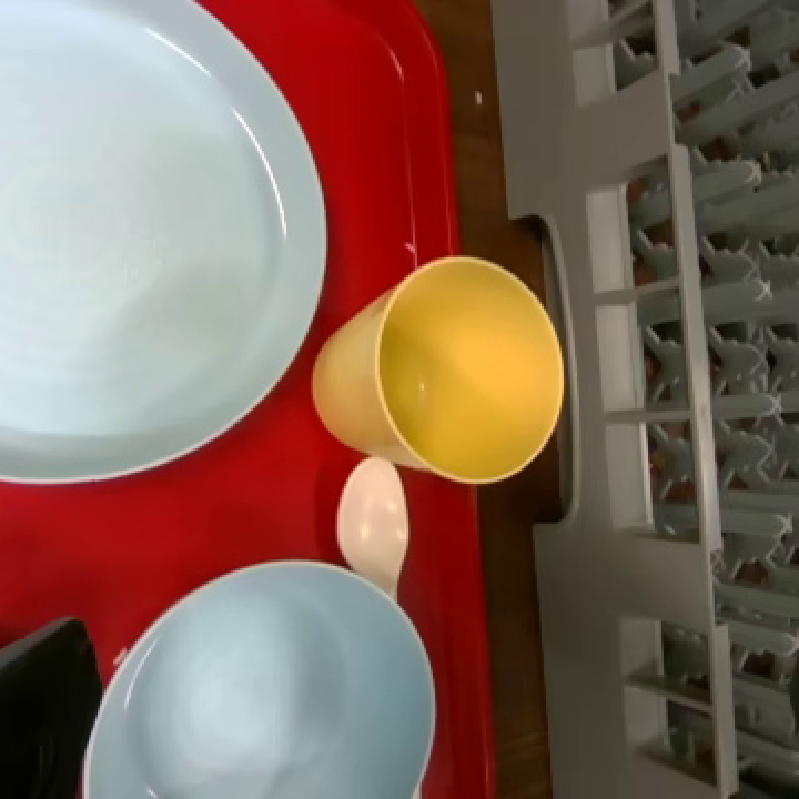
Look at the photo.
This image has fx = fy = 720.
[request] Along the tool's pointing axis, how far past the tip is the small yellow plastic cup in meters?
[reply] About 0.209 meters
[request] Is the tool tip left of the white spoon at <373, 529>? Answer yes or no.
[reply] No
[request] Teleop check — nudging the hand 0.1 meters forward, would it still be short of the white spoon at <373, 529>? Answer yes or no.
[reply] Yes
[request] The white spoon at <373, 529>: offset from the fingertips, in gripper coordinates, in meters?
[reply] Left by 0.032 meters, down by 0.108 meters and forward by 0.175 meters
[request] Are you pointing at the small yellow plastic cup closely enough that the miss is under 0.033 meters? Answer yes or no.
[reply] No
